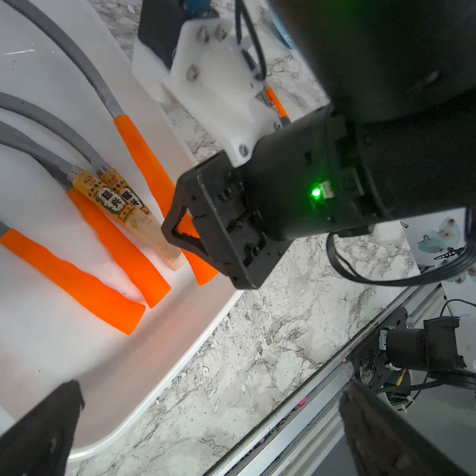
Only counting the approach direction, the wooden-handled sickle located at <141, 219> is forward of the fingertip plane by 19.5 cm.
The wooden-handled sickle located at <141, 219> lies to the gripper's left.
